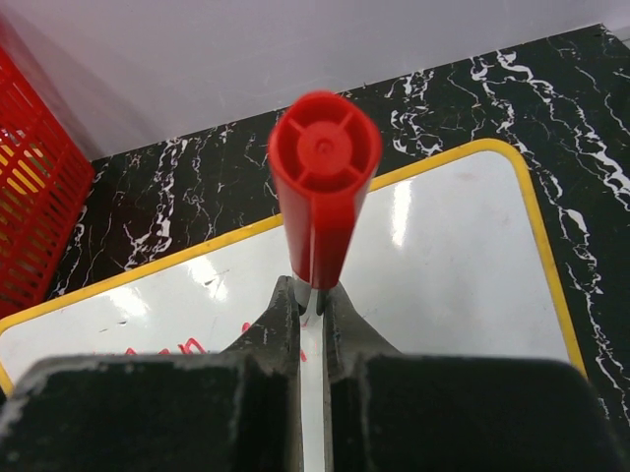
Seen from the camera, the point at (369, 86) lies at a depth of 20.8 in.
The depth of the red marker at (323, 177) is 2.0 in.
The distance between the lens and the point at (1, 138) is 16.3 in.
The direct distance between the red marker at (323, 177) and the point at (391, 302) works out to 6.0 in.
